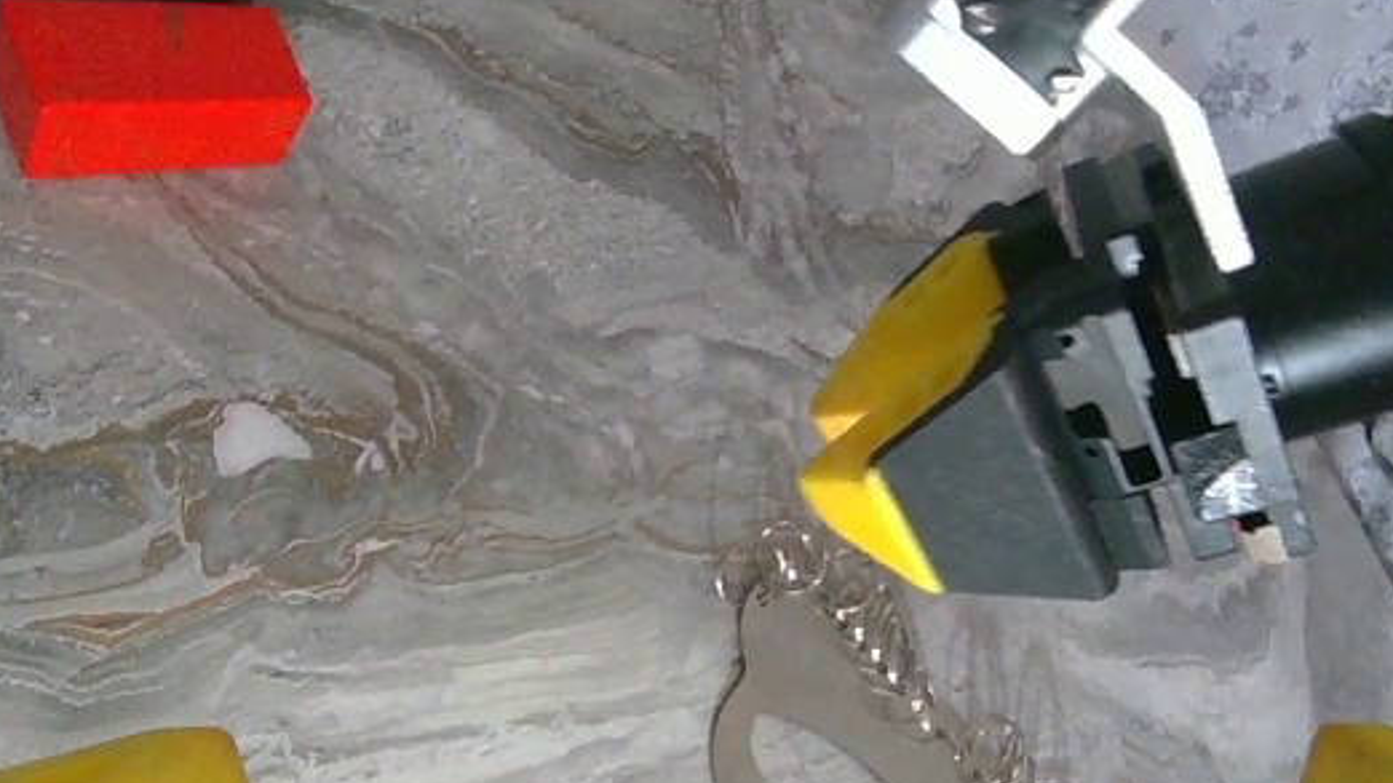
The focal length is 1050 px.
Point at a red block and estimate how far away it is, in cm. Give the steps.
Location: (151, 89)
Opposite edges: (149, 1), (149, 172)
Span in pixels = 172 - 1 = 171 px
True span ~ 4.0 cm
Depth = focal length * true span / span in pixels = 1050 * 4.0 / 171 = 24.6 cm
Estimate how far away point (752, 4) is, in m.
0.446
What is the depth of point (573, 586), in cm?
28.4
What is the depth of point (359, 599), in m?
0.247
